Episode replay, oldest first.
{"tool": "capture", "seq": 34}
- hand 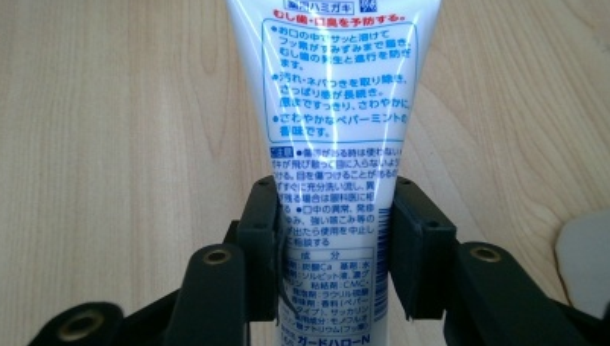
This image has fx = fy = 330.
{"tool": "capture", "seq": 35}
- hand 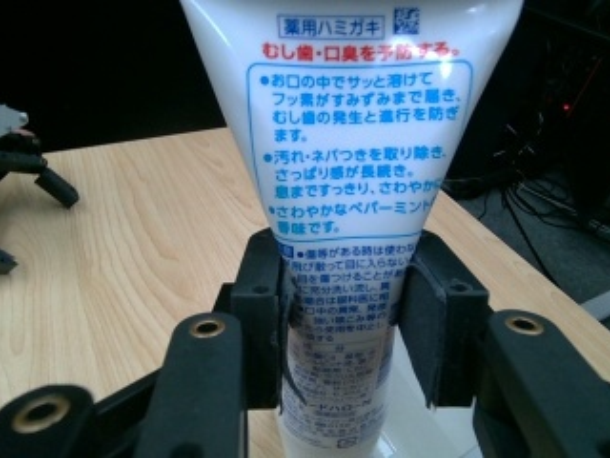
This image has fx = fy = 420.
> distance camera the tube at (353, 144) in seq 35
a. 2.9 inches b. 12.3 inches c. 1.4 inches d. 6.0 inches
a
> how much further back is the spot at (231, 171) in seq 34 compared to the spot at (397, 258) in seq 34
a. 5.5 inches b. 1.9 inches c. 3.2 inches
c
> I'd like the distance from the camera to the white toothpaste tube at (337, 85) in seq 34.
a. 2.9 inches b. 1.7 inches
a
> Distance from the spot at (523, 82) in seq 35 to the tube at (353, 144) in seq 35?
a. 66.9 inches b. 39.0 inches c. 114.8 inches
a
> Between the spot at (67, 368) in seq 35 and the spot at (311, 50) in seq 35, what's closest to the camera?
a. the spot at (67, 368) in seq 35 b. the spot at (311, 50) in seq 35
b
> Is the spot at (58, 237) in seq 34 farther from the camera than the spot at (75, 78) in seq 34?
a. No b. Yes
a
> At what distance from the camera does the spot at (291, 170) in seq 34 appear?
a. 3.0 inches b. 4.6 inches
a
